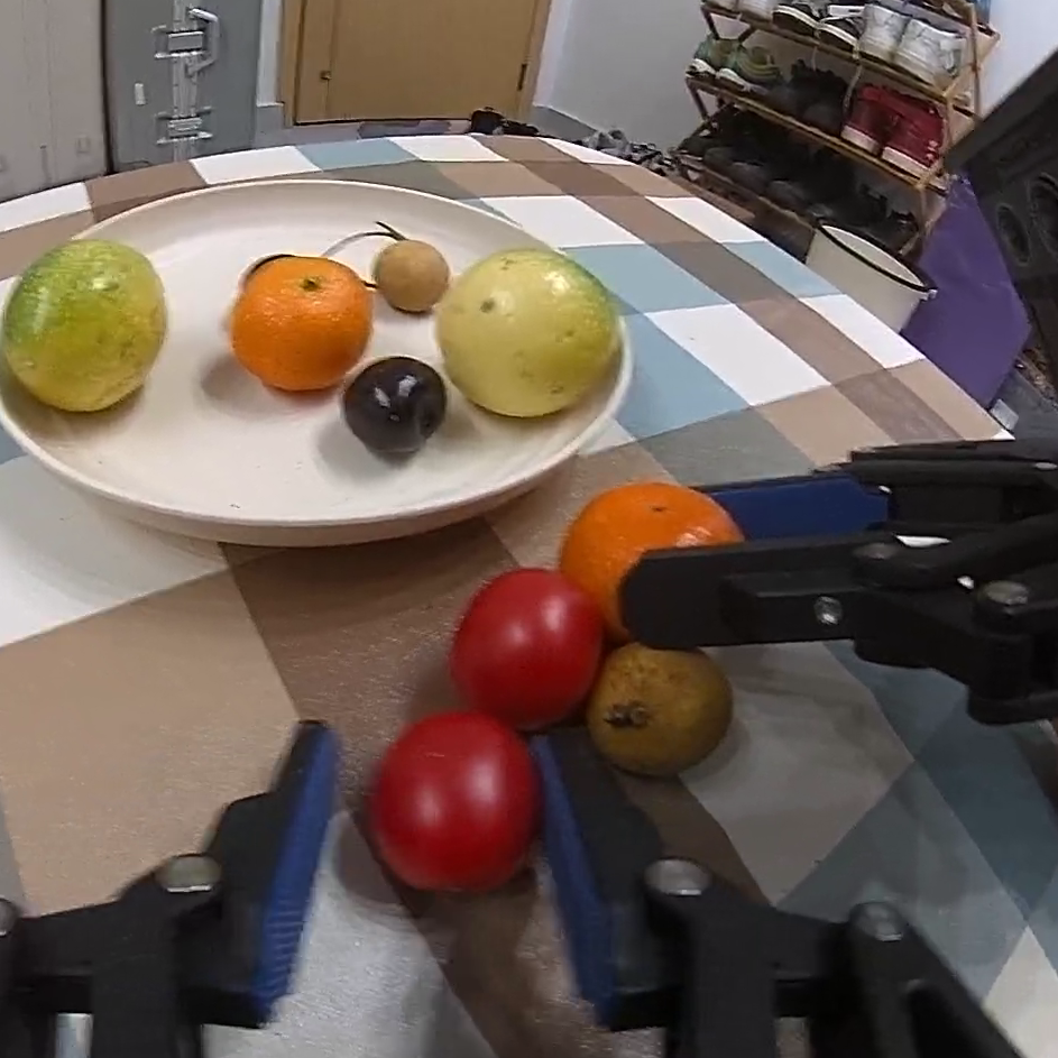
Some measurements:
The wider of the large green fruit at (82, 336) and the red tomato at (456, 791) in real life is the large green fruit.
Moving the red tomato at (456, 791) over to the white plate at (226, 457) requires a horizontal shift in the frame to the left.
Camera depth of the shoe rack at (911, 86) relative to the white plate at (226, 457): farther.
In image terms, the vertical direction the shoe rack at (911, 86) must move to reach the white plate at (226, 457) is down.
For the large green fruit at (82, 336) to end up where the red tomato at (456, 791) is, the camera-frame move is 0.091m to the right, 0.092m down and 0.046m back.
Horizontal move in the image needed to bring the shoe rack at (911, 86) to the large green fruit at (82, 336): left.
